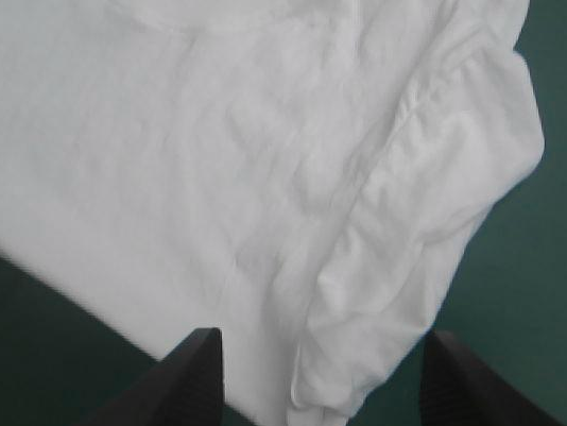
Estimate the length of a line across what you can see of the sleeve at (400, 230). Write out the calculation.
True size: about 19.7 cm
Edge pixels: (291, 398), (516, 54)
Size in pixels = sqrt((516 - 291)^2 + (398 - 54)^2) = 411 px
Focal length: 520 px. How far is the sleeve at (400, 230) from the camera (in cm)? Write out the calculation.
Depth = focal length * true size / size in pixels = 520 * 19.7 / 411 = 24.9 cm
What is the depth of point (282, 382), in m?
0.266
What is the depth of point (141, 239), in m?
0.290
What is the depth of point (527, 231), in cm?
26.4
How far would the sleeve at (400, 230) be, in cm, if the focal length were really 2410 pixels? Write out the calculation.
Depth = focal length * true size / size in pixels = 2410 * 19.7 / 411 = 115.5 cm
